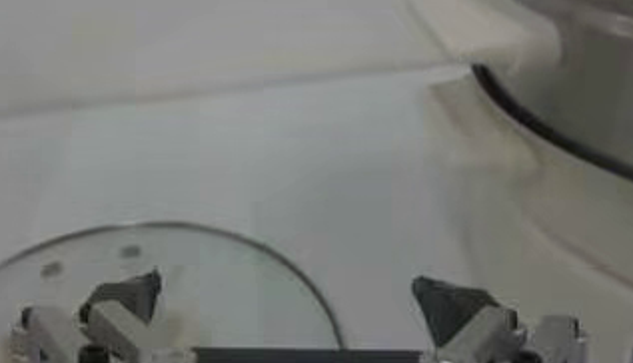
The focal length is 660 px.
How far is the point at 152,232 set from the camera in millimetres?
473

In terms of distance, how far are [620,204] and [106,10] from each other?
19.25 inches

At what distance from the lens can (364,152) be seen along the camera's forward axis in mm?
554

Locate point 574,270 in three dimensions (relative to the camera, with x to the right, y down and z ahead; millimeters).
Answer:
(122, 42, 328)

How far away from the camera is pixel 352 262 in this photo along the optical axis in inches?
17.86

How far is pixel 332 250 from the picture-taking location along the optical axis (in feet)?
1.519

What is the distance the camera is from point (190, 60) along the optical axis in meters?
0.643

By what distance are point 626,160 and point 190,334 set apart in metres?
0.259

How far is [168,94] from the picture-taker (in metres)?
0.654

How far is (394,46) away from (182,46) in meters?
0.213

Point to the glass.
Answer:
[290,318]

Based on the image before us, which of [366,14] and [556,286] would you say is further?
[366,14]

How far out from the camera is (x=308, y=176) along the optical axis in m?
0.532

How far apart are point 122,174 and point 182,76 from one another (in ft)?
0.484

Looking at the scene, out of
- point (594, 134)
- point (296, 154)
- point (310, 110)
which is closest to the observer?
point (594, 134)

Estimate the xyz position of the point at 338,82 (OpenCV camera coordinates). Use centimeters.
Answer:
(2.1, -9.9, 65.3)

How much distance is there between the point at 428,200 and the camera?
500 millimetres

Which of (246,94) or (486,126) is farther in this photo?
(246,94)
